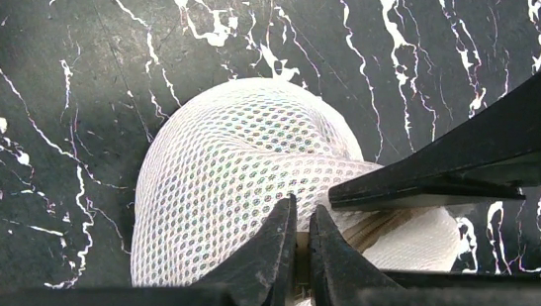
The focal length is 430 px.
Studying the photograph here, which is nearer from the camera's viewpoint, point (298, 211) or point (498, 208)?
point (298, 211)

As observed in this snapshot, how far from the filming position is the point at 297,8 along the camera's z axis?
0.959 feet

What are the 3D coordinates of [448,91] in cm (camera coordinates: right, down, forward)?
(14.8, -5.1, 34.2)

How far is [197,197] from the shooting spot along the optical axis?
0.195 metres

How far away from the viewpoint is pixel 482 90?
1.158 ft

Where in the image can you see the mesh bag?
[229,162]

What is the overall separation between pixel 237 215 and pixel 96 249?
14.0cm

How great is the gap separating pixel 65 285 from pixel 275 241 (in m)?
0.217

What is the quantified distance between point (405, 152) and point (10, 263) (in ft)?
0.914

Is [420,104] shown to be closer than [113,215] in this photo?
No

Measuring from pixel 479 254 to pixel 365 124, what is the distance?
17.6 cm

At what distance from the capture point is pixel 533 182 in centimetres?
12.4

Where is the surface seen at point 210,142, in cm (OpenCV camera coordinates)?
(-2.8, -0.5, 20.9)

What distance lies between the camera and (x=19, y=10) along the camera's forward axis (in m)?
0.244

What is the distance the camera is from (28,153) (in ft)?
0.838

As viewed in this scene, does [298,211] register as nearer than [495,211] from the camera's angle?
Yes

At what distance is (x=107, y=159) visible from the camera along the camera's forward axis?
0.269 meters

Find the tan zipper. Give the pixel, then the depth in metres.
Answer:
[389,228], 0.162 metres

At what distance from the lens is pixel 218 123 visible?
0.220 meters
